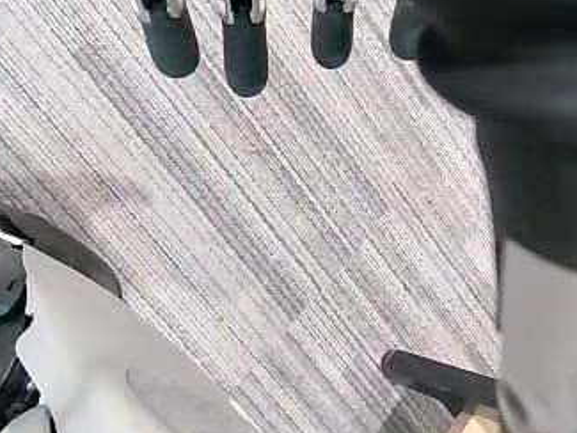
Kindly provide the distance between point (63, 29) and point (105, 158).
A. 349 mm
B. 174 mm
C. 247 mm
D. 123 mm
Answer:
D.
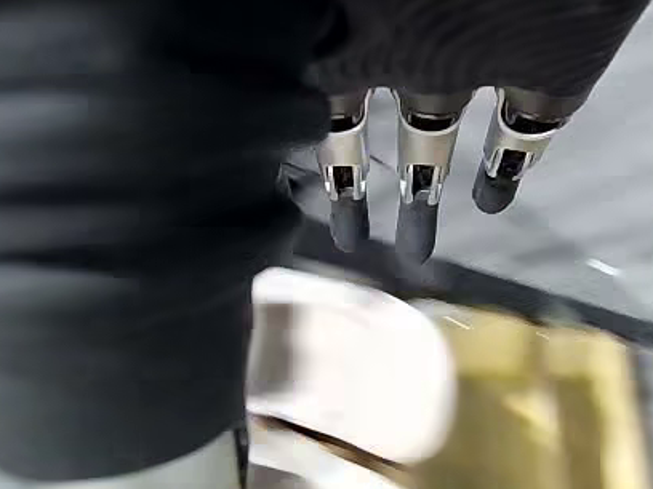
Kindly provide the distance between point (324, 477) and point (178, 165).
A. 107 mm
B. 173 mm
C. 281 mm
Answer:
C.
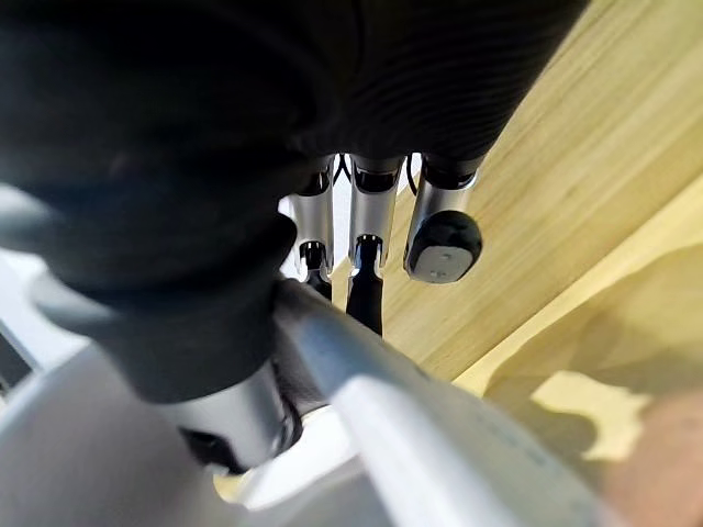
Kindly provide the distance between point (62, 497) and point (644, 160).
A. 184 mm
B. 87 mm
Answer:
A.
